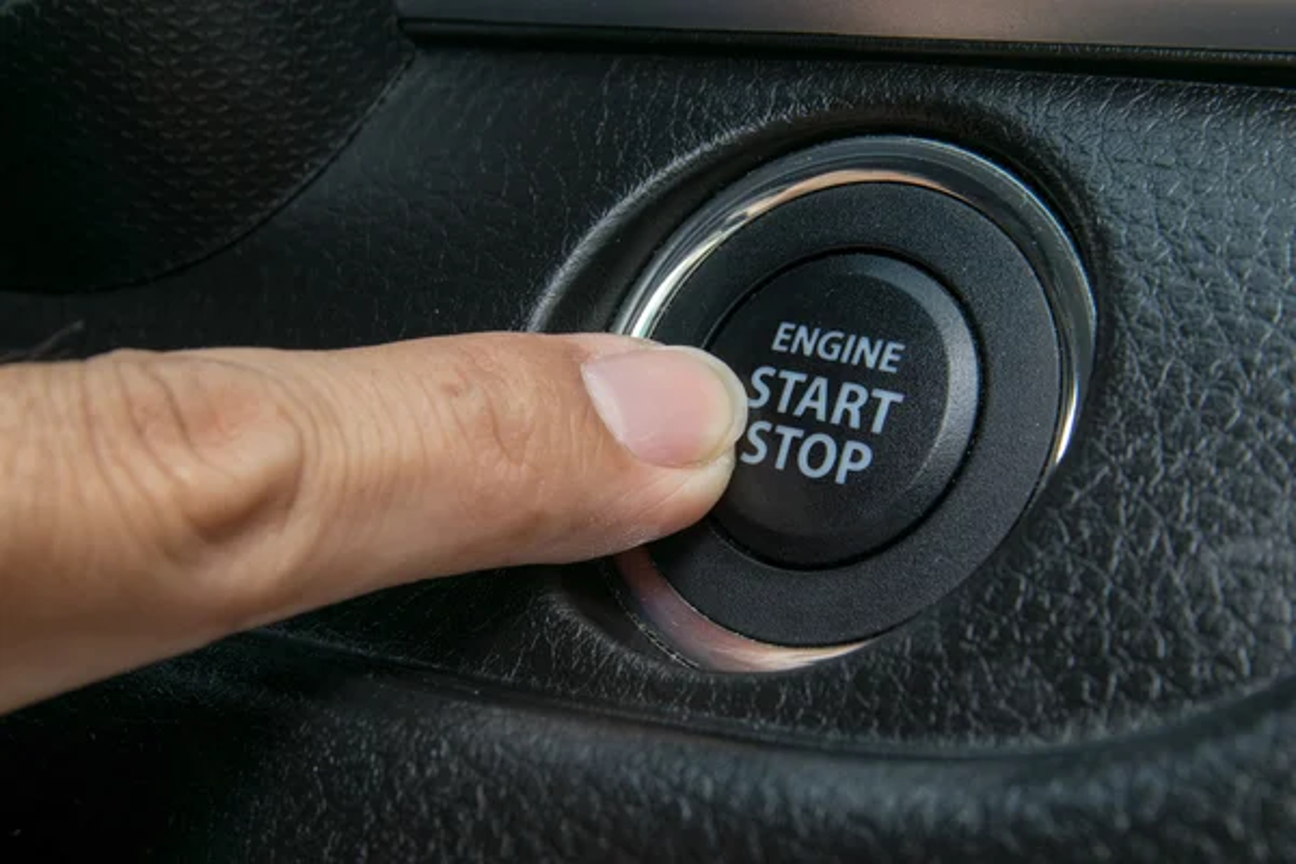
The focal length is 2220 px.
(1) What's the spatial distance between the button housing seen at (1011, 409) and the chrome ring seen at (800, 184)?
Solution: approximately 2.7 cm
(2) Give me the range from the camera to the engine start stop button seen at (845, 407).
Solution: approximately 15.8 cm
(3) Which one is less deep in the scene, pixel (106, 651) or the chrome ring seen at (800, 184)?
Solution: pixel (106, 651)
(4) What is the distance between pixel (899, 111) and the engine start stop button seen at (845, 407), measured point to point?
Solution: approximately 2.4 cm
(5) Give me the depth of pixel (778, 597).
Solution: approximately 15.9 cm
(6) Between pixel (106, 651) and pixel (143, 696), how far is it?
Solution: approximately 2.3 cm
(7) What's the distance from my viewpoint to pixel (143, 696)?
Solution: approximately 16.5 cm
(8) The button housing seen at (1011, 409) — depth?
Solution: approximately 15.5 cm
